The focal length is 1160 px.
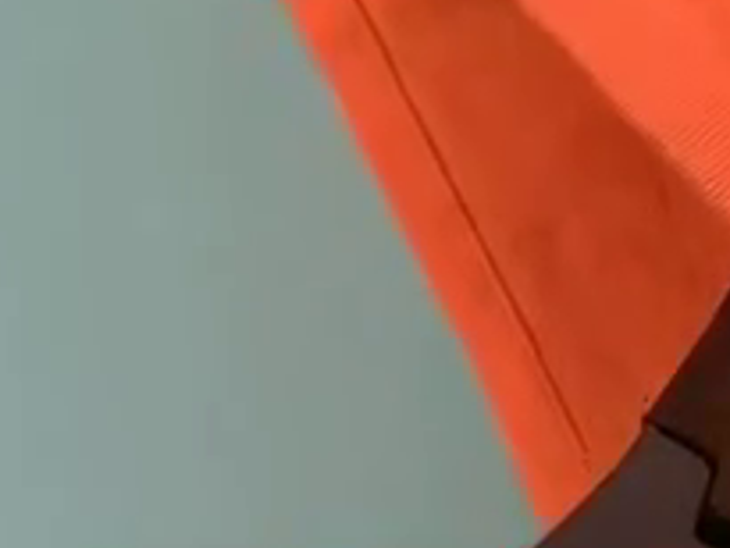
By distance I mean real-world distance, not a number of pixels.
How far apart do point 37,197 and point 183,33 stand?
5.0 cm

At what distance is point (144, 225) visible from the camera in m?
0.282

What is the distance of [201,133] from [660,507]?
0.227 m

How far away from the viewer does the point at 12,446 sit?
287 mm

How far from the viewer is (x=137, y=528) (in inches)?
10.85

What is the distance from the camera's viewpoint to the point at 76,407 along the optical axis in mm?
283

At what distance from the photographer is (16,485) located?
286 mm

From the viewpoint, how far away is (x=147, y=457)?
0.277 meters

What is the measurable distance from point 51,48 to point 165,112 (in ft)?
0.108

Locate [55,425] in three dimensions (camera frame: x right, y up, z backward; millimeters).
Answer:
(-65, -32, -284)

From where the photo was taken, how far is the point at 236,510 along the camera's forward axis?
269 mm

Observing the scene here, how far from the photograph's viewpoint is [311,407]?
0.266 metres

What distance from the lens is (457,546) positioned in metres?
0.251

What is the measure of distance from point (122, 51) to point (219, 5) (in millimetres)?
25

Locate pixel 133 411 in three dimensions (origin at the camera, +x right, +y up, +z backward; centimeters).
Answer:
(-4.8, -2.9, -27.9)

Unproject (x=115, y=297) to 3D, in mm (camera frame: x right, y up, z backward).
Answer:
(-53, -4, -283)
